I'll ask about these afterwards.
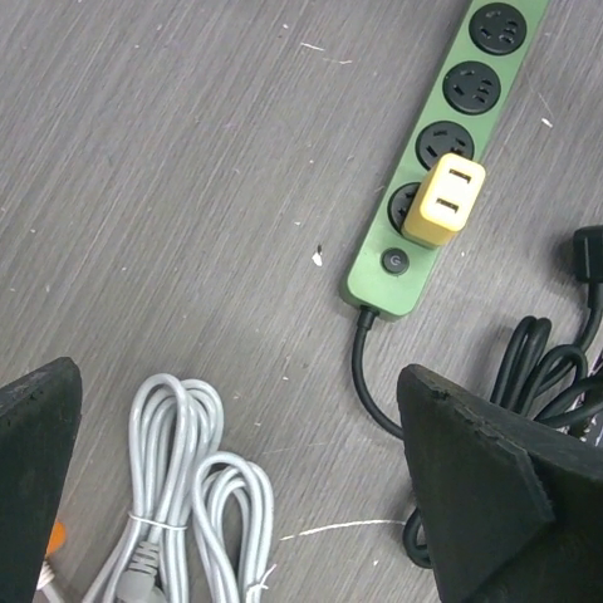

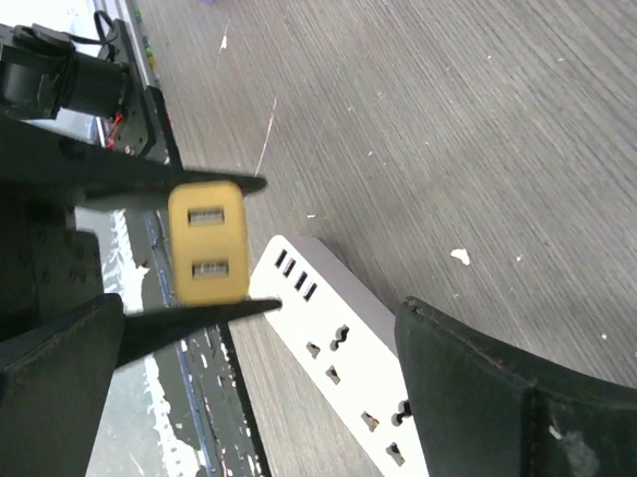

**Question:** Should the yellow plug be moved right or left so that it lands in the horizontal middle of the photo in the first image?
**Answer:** Left.

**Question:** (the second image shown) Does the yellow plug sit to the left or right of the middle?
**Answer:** Left.

